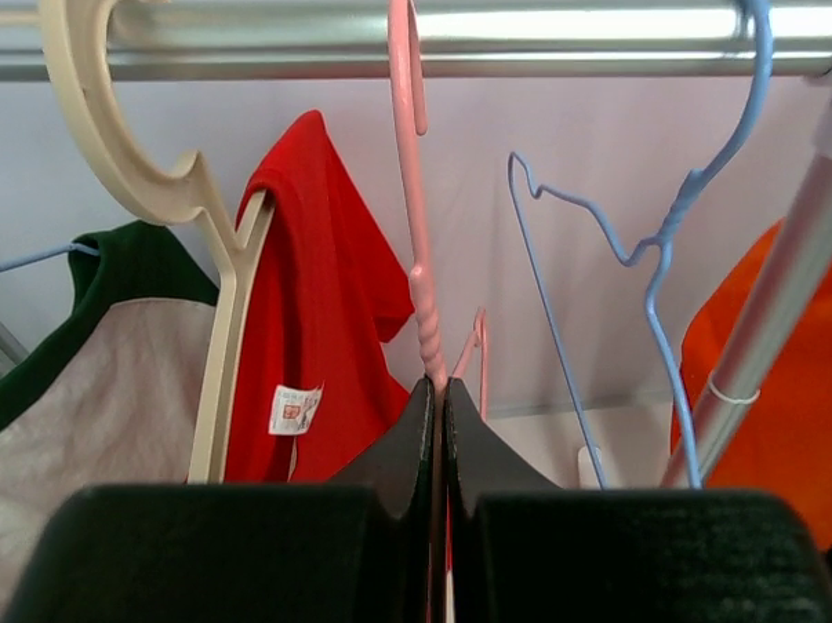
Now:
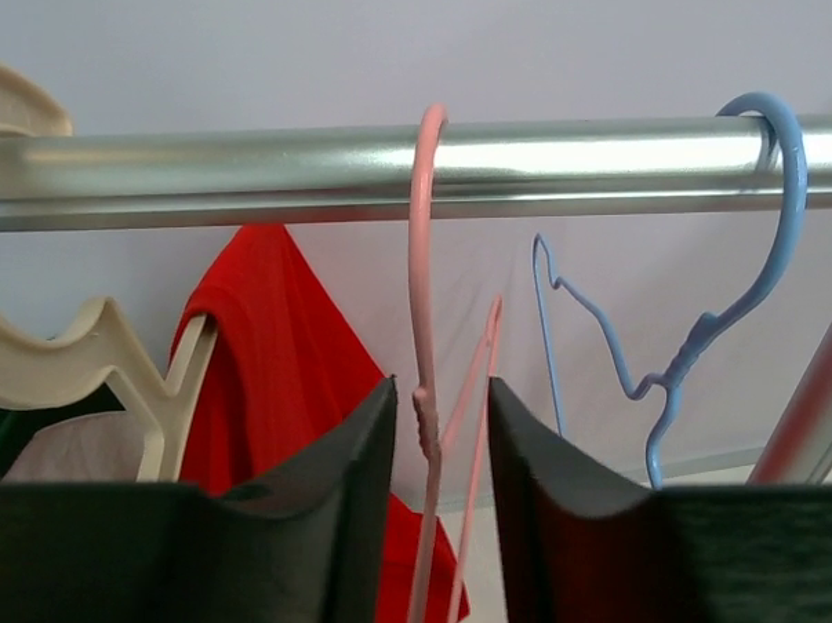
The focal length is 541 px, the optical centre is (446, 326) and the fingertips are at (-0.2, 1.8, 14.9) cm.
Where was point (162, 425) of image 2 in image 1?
[235, 268]
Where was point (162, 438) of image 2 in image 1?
[234, 280]
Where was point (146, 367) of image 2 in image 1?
[223, 218]
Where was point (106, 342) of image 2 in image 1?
[196, 189]
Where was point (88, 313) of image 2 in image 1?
[187, 160]
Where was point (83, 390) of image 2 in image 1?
[185, 217]
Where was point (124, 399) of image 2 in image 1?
[208, 238]
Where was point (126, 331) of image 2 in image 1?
[209, 182]
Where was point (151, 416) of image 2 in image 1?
[226, 257]
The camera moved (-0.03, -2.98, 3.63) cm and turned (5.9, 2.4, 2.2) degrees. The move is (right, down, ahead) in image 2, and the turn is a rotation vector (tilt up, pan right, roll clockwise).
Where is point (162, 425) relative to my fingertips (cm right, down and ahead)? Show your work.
In image 1: (235, 268)
Lens distortion: small
Corrected for the turn = (235, 268) rotated by (-5.9, -2.4, -2.2) degrees = (209, 332)
Disparity in y = 332 − 425 = -93 px
Pixels from centre = 332 − 326 = 6 px
Depth = (focal length × move down − pixels from centre × move ahead) / disparity = (541 × (-2.98) − 6 × 3.63) / (-93) = (-1612.18 − 21.78) / (-93) = -1633.96 / (-93) = 17.6 cm
Right of the camera = (x − centre x) × depth / focal length = (162 − 446) × 17.6 / 541 = -9.2 cm
Down from the camera = (y − centre y) × depth / focal length = (425 − 326) × 17.6 / 541 = 3.2 cm
Offset = (right, down, depth) − fingertips = (-9.2, 3.2, 17.6) − (-0.2, 1.8, 14.9) = (-9.0, 1.4, 2.7) cm
Between the fingers? no
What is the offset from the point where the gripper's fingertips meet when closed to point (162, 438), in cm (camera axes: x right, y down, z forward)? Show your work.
In image 1: (234, 280)
Lens distortion: small
Corrected for the turn = (234, 280) rotated by (-5.9, -2.4, -2.2) degrees = (207, 344)
Disparity in y = 344 − 438 = -94 px
Pixels from centre = 344 − 326 = 18 px
Depth = (focal length × move down − pixels from centre × move ahead) / disparity = (541 × (-2.98) − 18 × 3.63) / (-94) = (-1612.18 − 65.34) / (-94) = -1677.52 / (-94) = 17.8 cm
Right of the camera = (x − centre x) × depth / focal length = (162 − 446) × 17.8 / 541 = -9.3 cm
Down from the camera = (y − centre y) × depth / focal length = (438 − 326) × 17.8 / 541 = 3.7 cm
Offset = (right, down, depth) − fingertips = (-9.3, 3.7, 17.8) − (-0.2, 1.8, 14.9) = (-9.1, 1.9, 2.9) cm
Between the fingers? no
